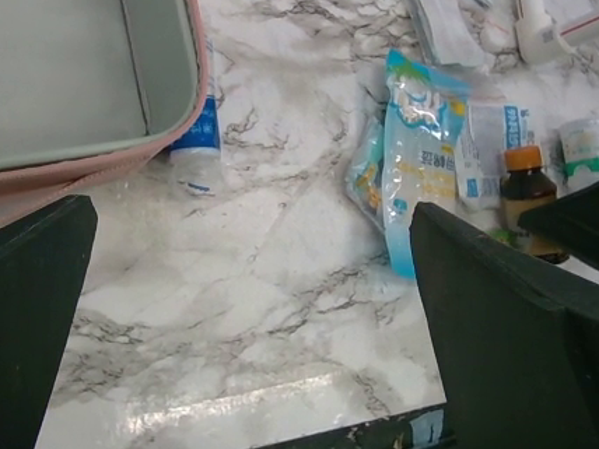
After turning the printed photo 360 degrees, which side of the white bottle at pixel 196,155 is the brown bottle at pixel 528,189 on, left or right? right
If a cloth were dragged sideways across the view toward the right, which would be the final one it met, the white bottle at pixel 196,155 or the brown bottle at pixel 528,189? the brown bottle
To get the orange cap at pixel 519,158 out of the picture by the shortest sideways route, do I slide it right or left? right
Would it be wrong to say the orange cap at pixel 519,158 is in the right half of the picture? no
